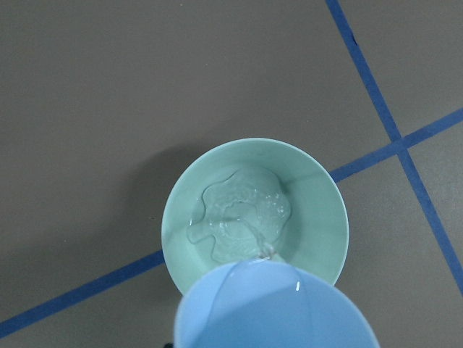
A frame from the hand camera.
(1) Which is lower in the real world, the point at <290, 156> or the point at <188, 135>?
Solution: The point at <188, 135>
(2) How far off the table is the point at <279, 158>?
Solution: Around 0.031 meters
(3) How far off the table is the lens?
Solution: Around 0.255 meters
